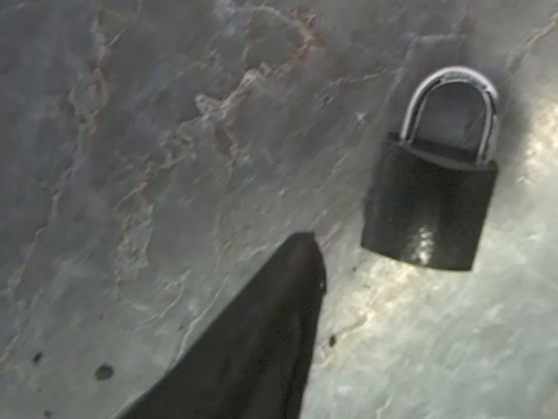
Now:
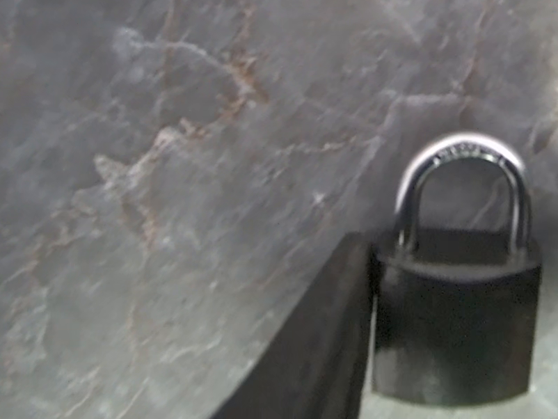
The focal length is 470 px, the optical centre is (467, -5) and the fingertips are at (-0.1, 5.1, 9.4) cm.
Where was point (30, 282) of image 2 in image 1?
[139, 200]
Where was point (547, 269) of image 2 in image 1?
[504, 172]
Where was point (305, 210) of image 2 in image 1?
[351, 127]
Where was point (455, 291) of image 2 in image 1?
[438, 174]
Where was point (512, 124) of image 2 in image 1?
[494, 52]
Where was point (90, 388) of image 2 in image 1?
[182, 289]
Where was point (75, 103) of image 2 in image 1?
[183, 55]
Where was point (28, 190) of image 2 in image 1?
[143, 125]
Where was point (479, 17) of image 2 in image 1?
out of view
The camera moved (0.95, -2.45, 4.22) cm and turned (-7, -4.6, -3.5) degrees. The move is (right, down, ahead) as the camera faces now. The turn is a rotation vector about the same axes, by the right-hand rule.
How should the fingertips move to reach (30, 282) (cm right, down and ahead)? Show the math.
In image 1: (139, 200)
Lens distortion: small
Without the rotation = (139, 200) rotated by (7, 4.6, 3.5) degrees = (195, 109)
Shift in y = 109 - 282 = -173 px
Pixels from centre = 109 - (-5) = 114 px
Depth = (focal length * move down - pixels from centre * move ahead) / shift = (470 * (-2.45) - 114 * 4.22) / (-173) = (-1151.5 - 481.08) / (-173) = -1632.58 / (-173) = 9.4 cm
Right of the camera ~ -8.8 cm
Down from the camera ~ 5.4 cm
Offset = (right, down, depth) - fingertips = (-8.8, 5.4, 9.4) - (-0.1, 5.1, 9.4) = (-8.7, 0.3, 0.0) cm
Between the fingers? no
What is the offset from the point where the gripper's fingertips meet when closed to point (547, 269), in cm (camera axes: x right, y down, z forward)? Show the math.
In image 1: (504, 172)
Lens distortion: small
Without the rotation = (504, 172) rotated by (7, 4.6, 3.5) degrees = (531, 113)
Shift in y = 113 - 269 = -156 px
Pixels from centre = 113 - (-5) = 118 px
Depth = (focal length * move down - pixels from centre * move ahead) / shift = (470 * (-2.45) - 118 * 4.22) / (-156) = (-1151.5 - 497.96) / (-156) = -1649.46 / (-156) = 10.6 cm
Right of the camera ~ 1.8 cm
Down from the camera ~ 5.8 cm
Offset = (right, down, depth) - fingertips = (1.8, 5.8, 10.6) - (-0.1, 5.1, 9.4) = (1.9, 0.7, 1.2) cm
Between the fingers? maybe
